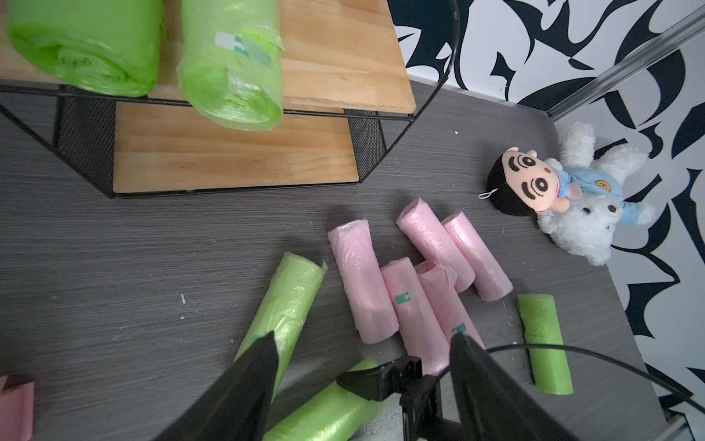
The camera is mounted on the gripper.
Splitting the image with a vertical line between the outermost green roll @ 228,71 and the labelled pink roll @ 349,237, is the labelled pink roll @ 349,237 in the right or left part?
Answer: Right
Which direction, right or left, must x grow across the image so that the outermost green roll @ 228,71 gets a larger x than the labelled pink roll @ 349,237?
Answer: Left
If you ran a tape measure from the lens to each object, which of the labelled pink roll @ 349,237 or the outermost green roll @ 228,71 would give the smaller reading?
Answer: The outermost green roll
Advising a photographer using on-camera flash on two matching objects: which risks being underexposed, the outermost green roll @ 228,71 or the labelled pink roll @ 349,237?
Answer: The labelled pink roll
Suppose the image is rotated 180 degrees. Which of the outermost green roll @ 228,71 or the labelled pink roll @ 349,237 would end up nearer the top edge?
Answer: The labelled pink roll
